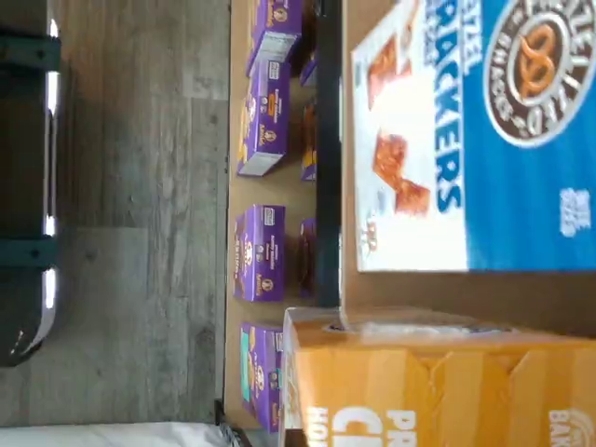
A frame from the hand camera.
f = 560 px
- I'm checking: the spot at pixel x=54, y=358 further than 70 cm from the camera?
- Yes.
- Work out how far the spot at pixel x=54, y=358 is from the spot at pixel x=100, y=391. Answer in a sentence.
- A string stretched from the spot at pixel x=54, y=358 to the spot at pixel x=100, y=391 would measure 9.5 cm.
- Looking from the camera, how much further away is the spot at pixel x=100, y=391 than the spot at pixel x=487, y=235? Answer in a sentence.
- Along the optical axis, the spot at pixel x=100, y=391 is offset behind the spot at pixel x=487, y=235 by 77.0 cm.
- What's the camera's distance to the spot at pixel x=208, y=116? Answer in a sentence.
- The spot at pixel x=208, y=116 has a depth from the camera of 106.9 cm.
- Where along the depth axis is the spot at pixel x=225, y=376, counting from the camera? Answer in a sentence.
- From the viewpoint of this photo, the spot at pixel x=225, y=376 is 98.1 cm away.
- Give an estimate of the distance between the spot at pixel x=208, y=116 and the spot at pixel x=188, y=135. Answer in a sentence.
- The Euclidean distance from the spot at pixel x=208, y=116 to the spot at pixel x=188, y=135 measures 5.2 cm.
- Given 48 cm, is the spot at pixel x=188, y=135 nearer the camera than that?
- No.
